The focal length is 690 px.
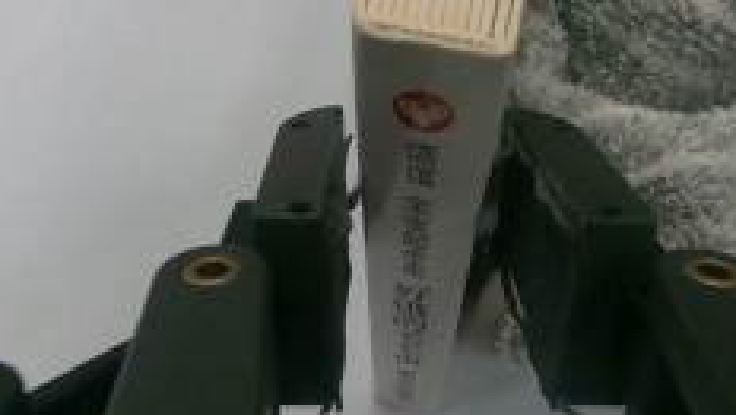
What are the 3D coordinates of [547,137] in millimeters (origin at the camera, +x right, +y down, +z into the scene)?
(26, -10, 100)

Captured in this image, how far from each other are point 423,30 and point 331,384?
4.8 centimetres

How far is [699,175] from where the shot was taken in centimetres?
12.8

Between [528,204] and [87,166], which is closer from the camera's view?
[528,204]

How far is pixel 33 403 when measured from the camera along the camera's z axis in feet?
0.216

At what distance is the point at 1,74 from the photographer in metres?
0.235

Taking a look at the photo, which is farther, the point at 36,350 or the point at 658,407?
the point at 36,350

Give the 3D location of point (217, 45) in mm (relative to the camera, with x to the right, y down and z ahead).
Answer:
(-52, -57, 239)

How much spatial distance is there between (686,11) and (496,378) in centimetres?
9.9

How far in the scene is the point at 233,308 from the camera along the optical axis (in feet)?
0.230

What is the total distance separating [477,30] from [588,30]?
97mm

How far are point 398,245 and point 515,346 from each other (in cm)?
10.2

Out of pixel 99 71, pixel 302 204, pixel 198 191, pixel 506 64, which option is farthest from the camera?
pixel 99 71

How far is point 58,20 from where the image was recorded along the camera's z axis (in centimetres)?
24.8

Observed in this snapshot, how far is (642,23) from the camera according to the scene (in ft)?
0.462

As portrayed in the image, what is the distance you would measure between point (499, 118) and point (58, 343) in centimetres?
16.0

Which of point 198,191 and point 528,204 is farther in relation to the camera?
point 198,191

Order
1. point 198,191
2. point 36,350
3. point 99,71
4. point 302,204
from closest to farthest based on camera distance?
point 302,204, point 36,350, point 198,191, point 99,71

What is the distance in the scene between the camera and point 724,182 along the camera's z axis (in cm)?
12.8

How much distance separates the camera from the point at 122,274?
195mm

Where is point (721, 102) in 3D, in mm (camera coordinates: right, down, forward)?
(76, -23, 146)

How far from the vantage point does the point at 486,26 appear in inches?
2.36
